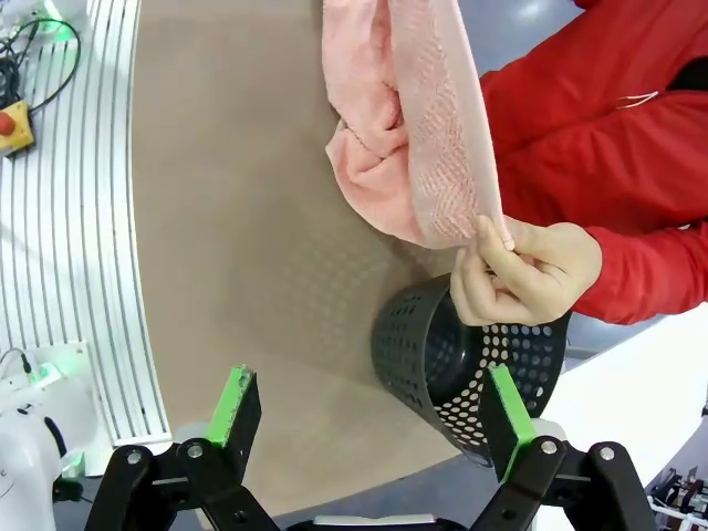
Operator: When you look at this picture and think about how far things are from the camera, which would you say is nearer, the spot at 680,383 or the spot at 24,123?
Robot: the spot at 24,123
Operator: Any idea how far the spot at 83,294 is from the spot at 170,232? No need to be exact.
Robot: 24 cm
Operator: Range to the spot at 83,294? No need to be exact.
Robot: 58 cm
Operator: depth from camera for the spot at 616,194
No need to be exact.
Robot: 48 cm
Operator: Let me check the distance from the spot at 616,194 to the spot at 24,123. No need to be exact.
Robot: 96 cm
